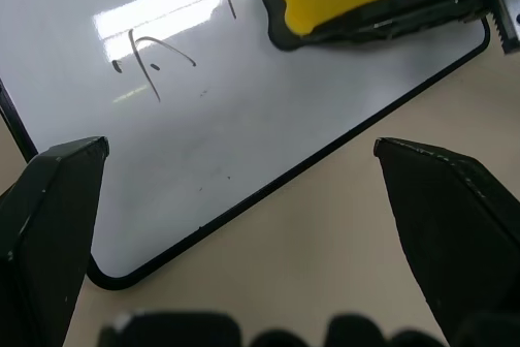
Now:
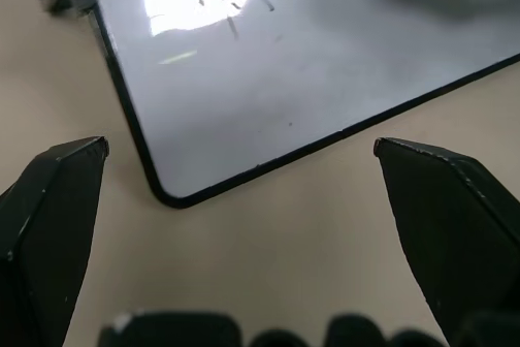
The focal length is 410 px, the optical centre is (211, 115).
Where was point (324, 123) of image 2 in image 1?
[263, 172]
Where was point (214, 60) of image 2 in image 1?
[139, 127]
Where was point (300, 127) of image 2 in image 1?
[239, 180]
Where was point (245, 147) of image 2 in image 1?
[183, 211]
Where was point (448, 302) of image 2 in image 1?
on the gripper
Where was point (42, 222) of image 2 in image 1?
on the gripper
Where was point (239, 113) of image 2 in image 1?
[173, 177]
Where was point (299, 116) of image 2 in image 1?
[237, 169]
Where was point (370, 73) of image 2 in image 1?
[304, 113]
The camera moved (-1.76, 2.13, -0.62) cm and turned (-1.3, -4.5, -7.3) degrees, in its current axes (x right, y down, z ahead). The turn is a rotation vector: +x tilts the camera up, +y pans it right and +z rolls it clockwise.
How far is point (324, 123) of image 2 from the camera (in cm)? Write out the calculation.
Same point in image 1: (263, 172)
Lens distortion: small
Without the rotation = (263, 172) rotated by (1.3, 4.5, 7.3) degrees = (289, 171)
Shift in y = 171 - 123 = 48 px
Pixels from centre = 171 - 115 = 56 px
Depth = (focal length * move down - pixels from centre * move ahead) / shift = (410 * 2.13 - 56 * (-0.62)) / 48 = (873.3 - (-34.72)) / 48 = 908.02 / 48 = 18.9 cm
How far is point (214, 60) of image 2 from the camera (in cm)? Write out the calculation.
Same point in image 1: (139, 127)
Lens distortion: small
Without the rotation = (139, 127) rotated by (1.3, 4.5, 7.3) degrees = (171, 111)
Shift in y = 111 - 60 = 51 px
Pixels from centre = 111 - 115 = -4 px
Depth = (focal length * move down - pixels from centre * move ahead) / shift = (410 * 2.13 - (-4) * (-0.62)) / 51 = (873.3 - 2.48) / 51 = 870.82 / 51 = 17.1 cm
